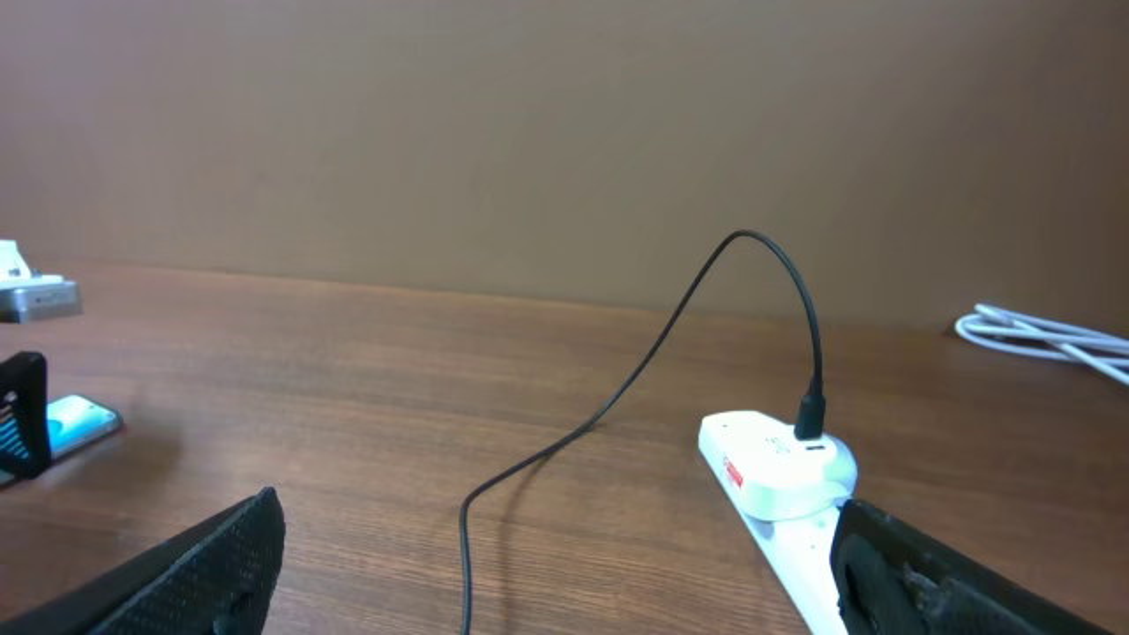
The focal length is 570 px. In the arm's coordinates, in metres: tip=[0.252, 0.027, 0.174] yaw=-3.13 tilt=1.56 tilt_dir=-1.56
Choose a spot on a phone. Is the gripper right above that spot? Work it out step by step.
Phone: pixel (80, 420)
Going straight down, the gripper lands: below the image
Gap right in the image ≈ -0.330 m
Gap up in the image ≈ 0.250 m
Image right, in the arm's axes = (cos(yaw), sin(yaw)) = (cos(-3.13), sin(-3.13)) = (-1.000, -0.012)
Image up, in the arm's axes = (-sin(yaw), cos(yaw)) = (0.012, -1.000)
Move = gap right * image right + gap up * image up = -0.330 * (-1.000, -0.012) + 0.250 * (0.012, -1.000) = (0.333, -0.246) m
Goal = tip + move = (0.252, 0.027) + (0.333, -0.246) = (0.585, -0.219) m
Length of the move = sqrt(0.333^2 + (-0.246)^2) = 0.414 m
Lined up (within 0.02 m)? 0.414 >= 0.02, so no
